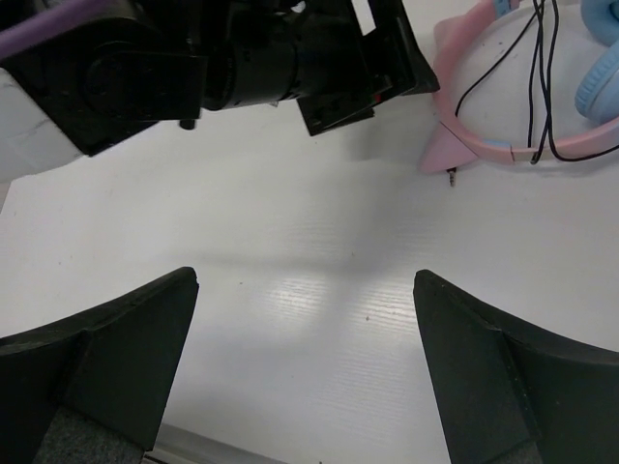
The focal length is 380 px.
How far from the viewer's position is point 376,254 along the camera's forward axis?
0.36 m

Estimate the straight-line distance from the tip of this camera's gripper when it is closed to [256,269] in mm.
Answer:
269

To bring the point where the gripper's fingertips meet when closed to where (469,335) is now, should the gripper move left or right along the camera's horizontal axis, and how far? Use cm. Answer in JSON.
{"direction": "right", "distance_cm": 4.4}

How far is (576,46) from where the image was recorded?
0.33 m

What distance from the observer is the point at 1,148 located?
0.17 metres

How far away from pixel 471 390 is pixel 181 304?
96mm

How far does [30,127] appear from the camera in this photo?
0.544 feet

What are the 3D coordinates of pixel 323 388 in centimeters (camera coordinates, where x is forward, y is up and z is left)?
(34.4, -14.4, -0.5)

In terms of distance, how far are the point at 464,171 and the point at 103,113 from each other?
0.948 ft

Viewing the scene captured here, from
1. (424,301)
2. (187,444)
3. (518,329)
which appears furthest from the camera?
(187,444)

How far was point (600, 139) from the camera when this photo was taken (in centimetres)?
27.6

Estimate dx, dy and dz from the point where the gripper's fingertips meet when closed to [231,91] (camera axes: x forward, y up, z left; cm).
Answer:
(6.6, 9.8, 4.3)

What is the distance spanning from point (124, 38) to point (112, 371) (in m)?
0.15

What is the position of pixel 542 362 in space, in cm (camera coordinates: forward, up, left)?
(6.5, -2.3, -3.9)

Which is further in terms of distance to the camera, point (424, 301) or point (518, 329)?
point (424, 301)

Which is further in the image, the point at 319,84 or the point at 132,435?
the point at 319,84

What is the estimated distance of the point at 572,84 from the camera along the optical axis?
1.073 feet

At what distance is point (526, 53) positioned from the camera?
0.35 m

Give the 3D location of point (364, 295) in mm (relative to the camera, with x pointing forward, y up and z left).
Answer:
(352, -61, -43)

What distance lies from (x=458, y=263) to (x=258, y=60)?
0.23 meters

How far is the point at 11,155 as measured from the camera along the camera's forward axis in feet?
0.57

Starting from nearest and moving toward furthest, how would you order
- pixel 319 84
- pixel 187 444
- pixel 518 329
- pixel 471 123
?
1. pixel 518 329
2. pixel 319 84
3. pixel 471 123
4. pixel 187 444

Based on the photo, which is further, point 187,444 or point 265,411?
point 187,444

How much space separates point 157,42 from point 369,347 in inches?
10.95

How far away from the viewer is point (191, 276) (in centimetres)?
14.6

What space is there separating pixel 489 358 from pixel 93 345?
0.288 ft

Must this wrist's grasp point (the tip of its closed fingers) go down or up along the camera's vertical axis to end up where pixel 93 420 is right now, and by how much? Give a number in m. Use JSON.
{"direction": "down", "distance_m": 0.023}
